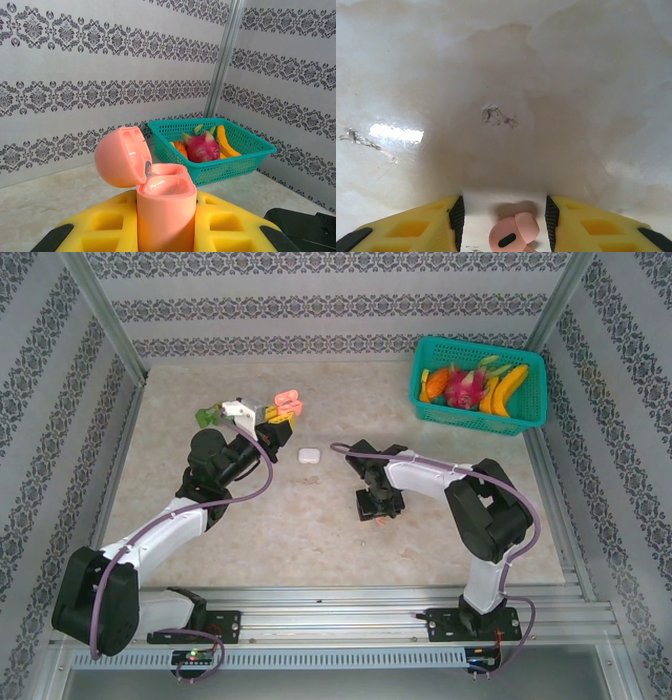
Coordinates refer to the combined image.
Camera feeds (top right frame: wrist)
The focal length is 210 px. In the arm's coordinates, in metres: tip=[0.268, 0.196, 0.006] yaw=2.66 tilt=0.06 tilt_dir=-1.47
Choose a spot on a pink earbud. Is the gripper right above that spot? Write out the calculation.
Pink earbud: pixel (515, 233)
Spot straight below the gripper: (505, 205)
Gap right in the image ≈ 0.004 m
Gap up in the image ≈ -0.007 m
Image right, in the arm's axes = (cos(yaw), sin(yaw)) = (cos(2.66), sin(2.66)) = (-0.886, 0.463)
Image up, in the arm's axes = (-sin(yaw), cos(yaw)) = (-0.463, -0.886)
Move = gap right × image right + gap up × image up = 0.004 × (-0.886, 0.463) + (-0.007) × (-0.463, -0.886) = (0.000, 0.008) m
Target = tip + move = (0.268, 0.196) + (0.000, 0.008) = (0.268, 0.204) m
Length of the move = √(0.000² + 0.008²) = 0.008 m
Lined up (within 0.02 m)? 0.008 < 0.02, so yes
